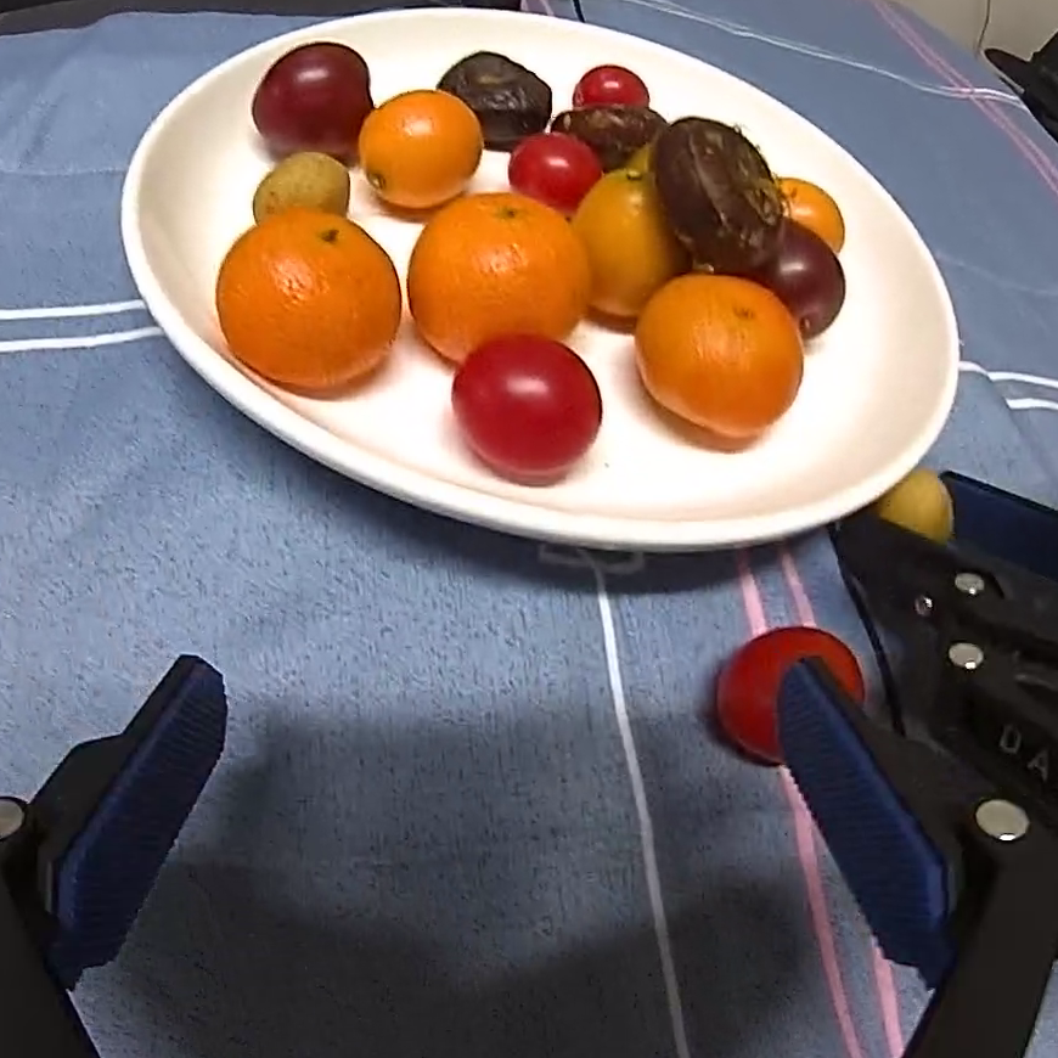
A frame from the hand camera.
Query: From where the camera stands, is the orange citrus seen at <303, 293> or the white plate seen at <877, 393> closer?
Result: the orange citrus
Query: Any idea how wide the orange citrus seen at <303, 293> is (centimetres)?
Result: ~4.2 centimetres
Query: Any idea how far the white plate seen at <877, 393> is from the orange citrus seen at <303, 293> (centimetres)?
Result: ~15.9 centimetres
